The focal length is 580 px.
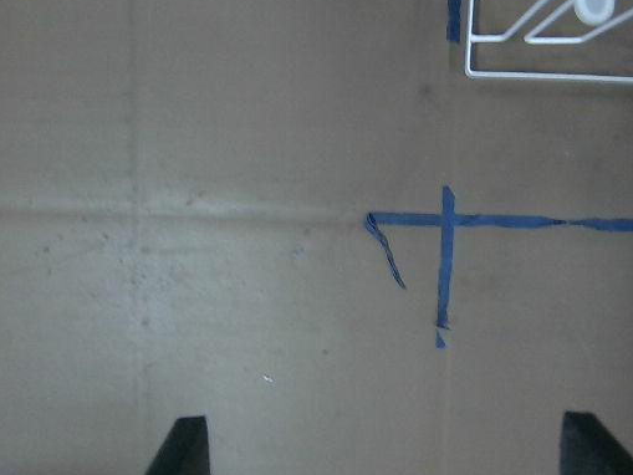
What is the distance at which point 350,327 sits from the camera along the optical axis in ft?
1.541

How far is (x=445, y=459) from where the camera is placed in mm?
473

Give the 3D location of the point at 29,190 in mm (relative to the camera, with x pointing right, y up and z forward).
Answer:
(-238, 39, 488)

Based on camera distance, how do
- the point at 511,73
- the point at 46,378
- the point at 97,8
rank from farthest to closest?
the point at 46,378 > the point at 97,8 > the point at 511,73

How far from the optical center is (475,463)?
18.50 inches

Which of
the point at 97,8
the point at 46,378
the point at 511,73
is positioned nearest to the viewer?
the point at 511,73

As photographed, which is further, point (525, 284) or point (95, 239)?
point (95, 239)

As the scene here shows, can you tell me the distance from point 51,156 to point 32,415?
225 millimetres

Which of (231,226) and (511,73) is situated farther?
(231,226)

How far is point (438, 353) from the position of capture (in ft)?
1.521

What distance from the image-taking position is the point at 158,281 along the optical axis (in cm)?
48.5

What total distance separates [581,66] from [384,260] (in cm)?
20.9

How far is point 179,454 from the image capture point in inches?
5.03

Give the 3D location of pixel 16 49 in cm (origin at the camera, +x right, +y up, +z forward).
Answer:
(-24.4, 15.4, 47.5)

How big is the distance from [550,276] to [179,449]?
1.251ft

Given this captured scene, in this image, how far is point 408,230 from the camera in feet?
1.493

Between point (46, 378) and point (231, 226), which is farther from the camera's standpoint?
point (46, 378)

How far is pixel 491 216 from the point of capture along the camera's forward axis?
44.6 cm

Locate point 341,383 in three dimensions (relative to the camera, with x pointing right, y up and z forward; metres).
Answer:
(0.020, -0.119, 0.476)

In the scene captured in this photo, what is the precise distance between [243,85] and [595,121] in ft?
0.893

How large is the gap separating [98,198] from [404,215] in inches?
9.86

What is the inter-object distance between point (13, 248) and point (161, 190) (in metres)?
0.139

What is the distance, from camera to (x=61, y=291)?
0.496 metres
